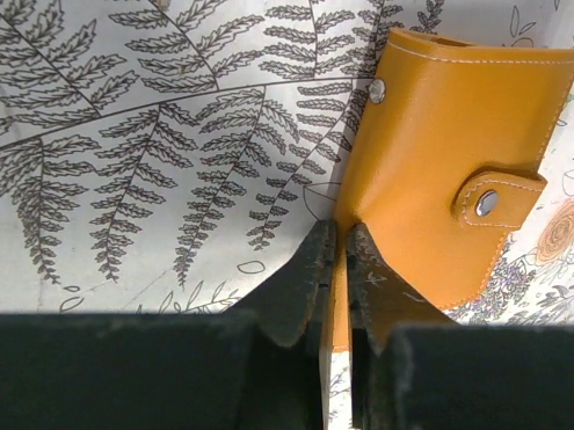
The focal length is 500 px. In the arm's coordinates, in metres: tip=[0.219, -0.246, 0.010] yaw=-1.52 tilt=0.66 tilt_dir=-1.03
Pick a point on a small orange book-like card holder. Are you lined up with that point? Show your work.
Small orange book-like card holder: at (443, 183)
Where the gripper would land if lowered vertically: (329, 223)
Offset right in the image ≈ 0.032 m
Offset up in the image ≈ 0.010 m
Image right, in the arm's axes = (cos(yaw), sin(yaw)) = (cos(-1.52), sin(-1.52)) = (0.051, -0.999)
Image up, in the arm's axes = (-sin(yaw), cos(yaw)) = (0.999, 0.051)
Move = offset right × image right + offset up × image up = 0.032 × (0.051, -0.999) + 0.010 × (0.999, 0.051) = (0.012, -0.031) m
Goal = tip + move = (0.219, -0.246) + (0.012, -0.031) = (0.231, -0.277) m
Length of the move = √(0.012² + (-0.031)²) = 0.033 m
Lined up (within 0.02 m)? 0.033 ≥ 0.02, so no
